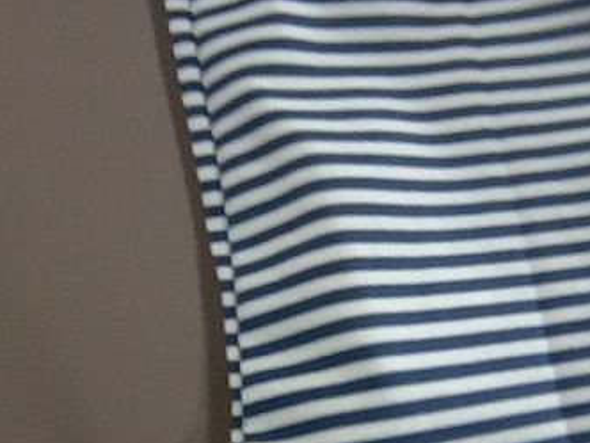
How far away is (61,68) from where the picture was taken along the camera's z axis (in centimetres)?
22.8

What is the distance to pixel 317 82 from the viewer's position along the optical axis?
24.1 cm

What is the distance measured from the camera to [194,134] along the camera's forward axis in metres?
0.23

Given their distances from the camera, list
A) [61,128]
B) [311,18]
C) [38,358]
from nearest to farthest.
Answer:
[38,358], [61,128], [311,18]

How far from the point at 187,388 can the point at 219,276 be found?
0.03 metres

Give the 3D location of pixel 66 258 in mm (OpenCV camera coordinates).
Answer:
(-59, 9, 209)

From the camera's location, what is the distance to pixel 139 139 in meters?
0.22

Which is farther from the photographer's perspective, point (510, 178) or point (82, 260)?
point (510, 178)

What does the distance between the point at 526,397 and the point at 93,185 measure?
0.13 metres

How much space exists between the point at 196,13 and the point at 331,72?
1.66 inches

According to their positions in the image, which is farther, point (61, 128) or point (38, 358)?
point (61, 128)

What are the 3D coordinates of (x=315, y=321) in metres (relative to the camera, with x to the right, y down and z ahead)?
(0.005, 0.026, 0.212)

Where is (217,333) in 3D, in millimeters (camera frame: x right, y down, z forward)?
(-20, 29, 209)

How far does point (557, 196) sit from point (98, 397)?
5.66 inches

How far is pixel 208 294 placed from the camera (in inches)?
8.36

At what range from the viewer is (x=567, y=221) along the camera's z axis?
0.817 ft

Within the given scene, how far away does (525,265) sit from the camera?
0.24 meters

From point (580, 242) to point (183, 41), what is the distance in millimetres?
126

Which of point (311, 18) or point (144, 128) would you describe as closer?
point (144, 128)

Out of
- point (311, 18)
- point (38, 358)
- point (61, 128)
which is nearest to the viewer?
point (38, 358)

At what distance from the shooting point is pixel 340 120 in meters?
0.24

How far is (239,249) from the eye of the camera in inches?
8.54

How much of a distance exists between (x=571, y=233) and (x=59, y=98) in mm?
149
